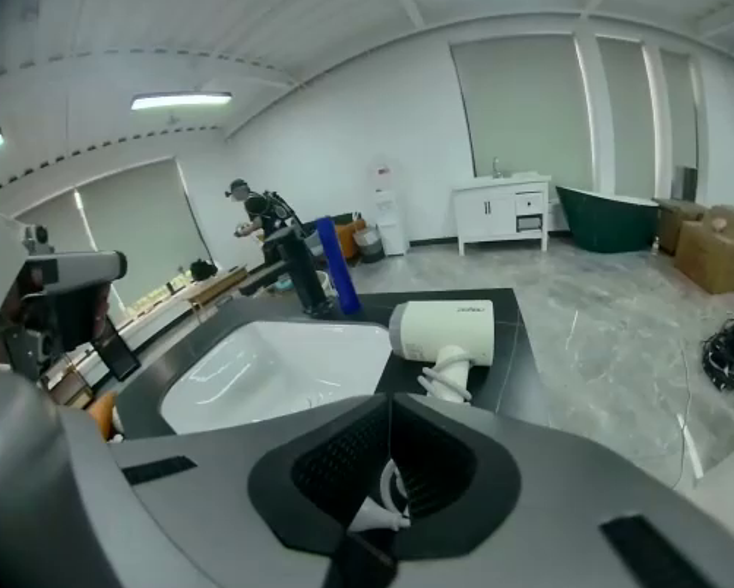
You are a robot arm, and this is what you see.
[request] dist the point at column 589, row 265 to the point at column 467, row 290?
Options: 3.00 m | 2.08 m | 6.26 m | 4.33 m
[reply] 2.08 m
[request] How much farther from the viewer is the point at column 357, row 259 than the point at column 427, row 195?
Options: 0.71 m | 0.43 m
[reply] 0.43 m
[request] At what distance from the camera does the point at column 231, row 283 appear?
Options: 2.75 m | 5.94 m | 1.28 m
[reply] 2.75 m
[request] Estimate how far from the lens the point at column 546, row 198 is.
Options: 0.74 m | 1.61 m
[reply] 1.61 m
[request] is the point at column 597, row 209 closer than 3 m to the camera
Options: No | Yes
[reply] Yes
